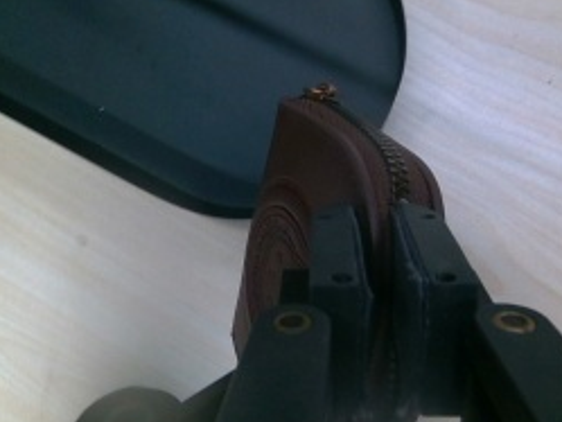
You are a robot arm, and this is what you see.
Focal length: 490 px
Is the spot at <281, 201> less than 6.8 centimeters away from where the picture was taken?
no
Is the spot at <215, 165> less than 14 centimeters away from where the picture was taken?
no
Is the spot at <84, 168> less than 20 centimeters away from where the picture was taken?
no
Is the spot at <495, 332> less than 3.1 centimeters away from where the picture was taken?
no
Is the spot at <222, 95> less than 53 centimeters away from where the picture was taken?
yes
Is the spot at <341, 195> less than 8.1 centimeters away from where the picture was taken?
no
